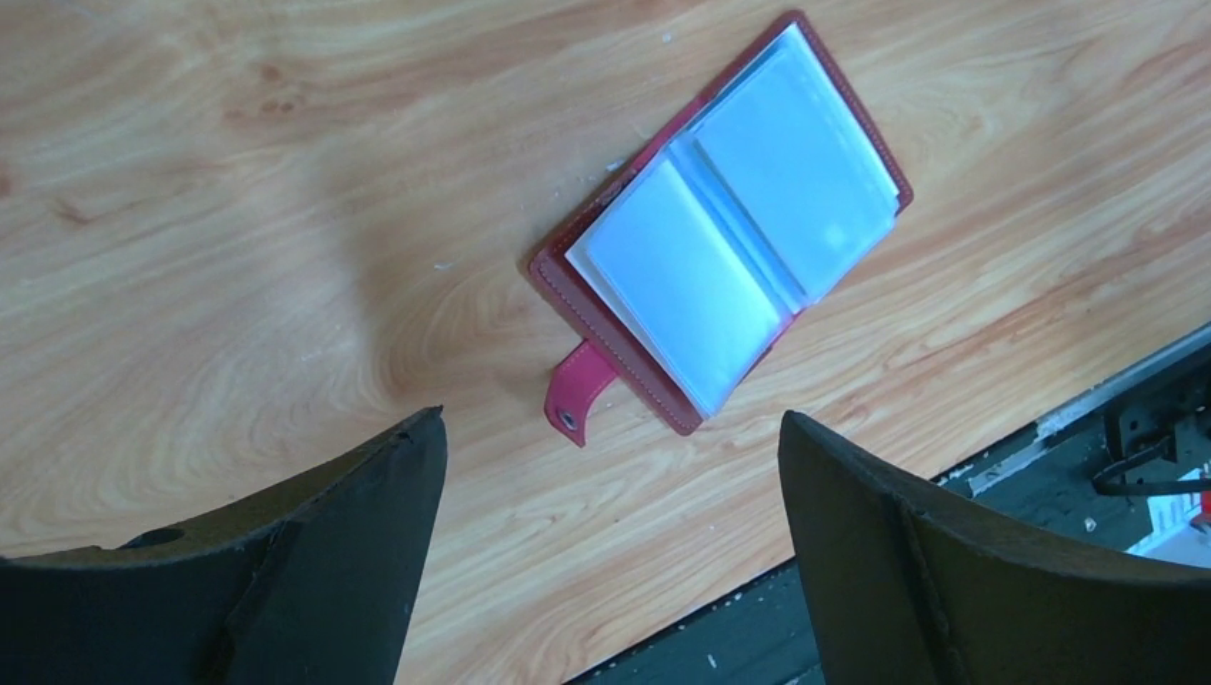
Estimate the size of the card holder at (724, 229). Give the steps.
True size ~ 18.8 cm
Edge pixels: (546, 407), (860, 105)
Apparent size = sqrt((860 - 546)**2 + (407 - 105)**2) = 436 px
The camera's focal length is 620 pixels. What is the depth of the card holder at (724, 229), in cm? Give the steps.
Distance from the camera = focal length * true size / apparent size = 620 * 18.8 / 436 = 26.7 cm
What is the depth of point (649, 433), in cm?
27.6
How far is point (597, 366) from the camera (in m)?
0.259
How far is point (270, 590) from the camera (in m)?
0.072
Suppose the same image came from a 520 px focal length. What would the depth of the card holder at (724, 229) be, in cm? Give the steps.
Distance from the camera = focal length * true size / apparent size = 520 * 18.8 / 436 = 22.4 cm
